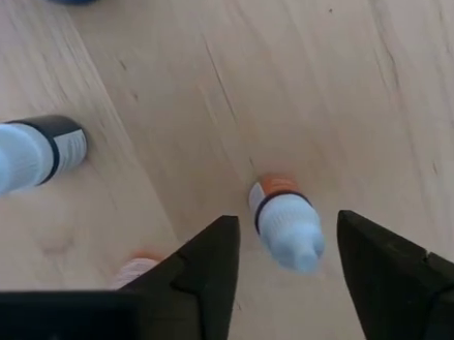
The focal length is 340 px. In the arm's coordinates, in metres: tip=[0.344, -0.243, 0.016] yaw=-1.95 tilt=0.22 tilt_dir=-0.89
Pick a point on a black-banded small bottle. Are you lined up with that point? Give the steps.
Black-banded small bottle: at (13, 159)
Spot straight below the gripper: (287, 222)
Gap right in the image ≈ -0.070 m
Gap up in the image ≈ 0.025 m
Image right, in the arm's axes = (cos(yaw), sin(yaw)) = (cos(-1.95), sin(-1.95)) = (-0.370, -0.929)
Image up, in the arm's axes = (-sin(yaw), cos(yaw)) = (0.929, -0.370)
Move = gap right × image right + gap up × image up = -0.070 × (-0.370, -0.929) + 0.025 × (0.929, -0.370) = (0.049, 0.056) m
Goal = tip + move = (0.344, -0.243) + (0.049, 0.056) = (0.393, -0.187) m
Length of the move = √(0.049² + 0.056²) = 0.074 m
Lined up (within 0.02 m)? 0.074 ≥ 0.02, so no
